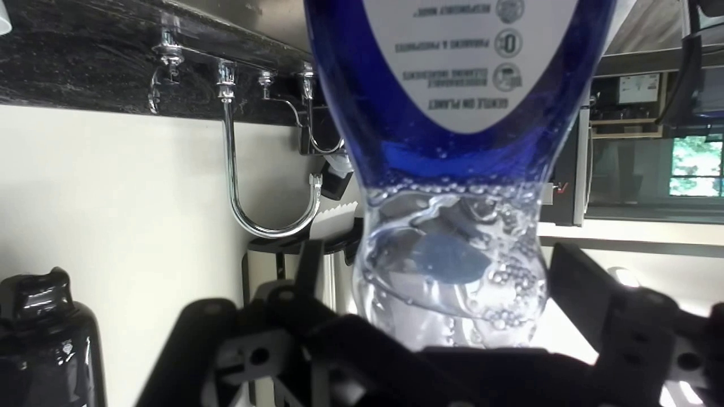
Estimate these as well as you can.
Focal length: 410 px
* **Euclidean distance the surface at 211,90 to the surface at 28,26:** 26.1 cm
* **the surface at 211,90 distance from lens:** 68.8 cm
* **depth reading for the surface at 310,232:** 77.1 cm
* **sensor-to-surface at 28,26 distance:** 45.4 cm
